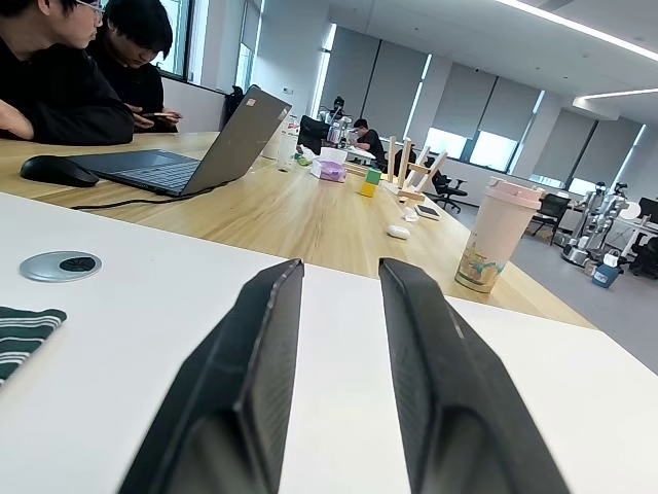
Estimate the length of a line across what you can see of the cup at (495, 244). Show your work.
True size ≈ 17.5 cm
Endpoints: (477, 291), (518, 185)
Size in the image = √((518 − 477)² + (291 − 185)²) = 114 px
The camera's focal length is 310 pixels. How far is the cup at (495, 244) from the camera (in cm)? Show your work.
Depth = focal length × true size / size in the image = 310 × 17.5 / 114 = 47.6 cm
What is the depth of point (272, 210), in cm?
67.5
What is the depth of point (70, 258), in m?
0.314
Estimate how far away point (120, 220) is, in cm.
41.8
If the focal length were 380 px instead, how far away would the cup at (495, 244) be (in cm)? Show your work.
Depth = focal length × true size / size in the image = 380 × 17.5 / 114 = 58.3 cm
